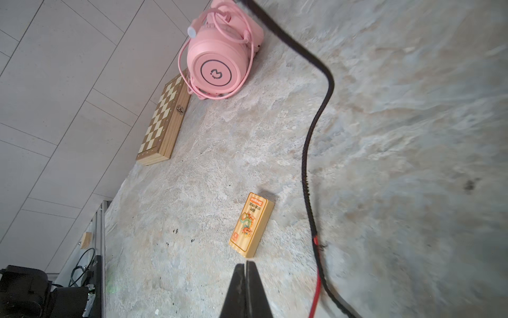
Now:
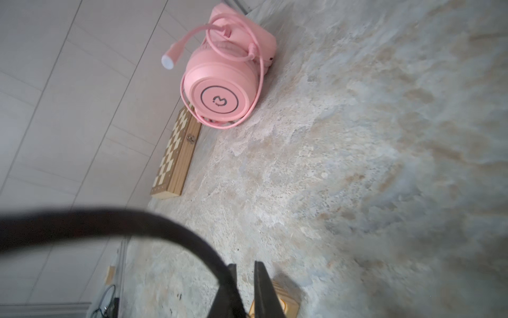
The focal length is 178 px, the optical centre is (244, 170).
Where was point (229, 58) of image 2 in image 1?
[229, 38]
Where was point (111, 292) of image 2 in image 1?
[90, 253]
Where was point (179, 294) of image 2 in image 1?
[175, 229]
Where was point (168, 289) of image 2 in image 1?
[162, 230]
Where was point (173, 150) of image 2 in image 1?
[162, 119]
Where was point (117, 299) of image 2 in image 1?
[99, 256]
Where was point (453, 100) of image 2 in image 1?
[364, 82]
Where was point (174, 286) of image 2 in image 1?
[169, 226]
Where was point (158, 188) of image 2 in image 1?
[147, 152]
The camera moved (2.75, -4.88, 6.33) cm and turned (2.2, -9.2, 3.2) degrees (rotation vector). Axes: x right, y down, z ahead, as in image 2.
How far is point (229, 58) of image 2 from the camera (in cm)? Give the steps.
Match in image 1: (229, 38)
Lens distortion: small, but non-square pixels can throw off triangulation
Depth ≈ 19.9 cm
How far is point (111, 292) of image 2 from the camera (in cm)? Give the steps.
Match in image 1: (90, 253)
Lens distortion: small, but non-square pixels can throw off triangulation
Depth ≈ 46.8 cm
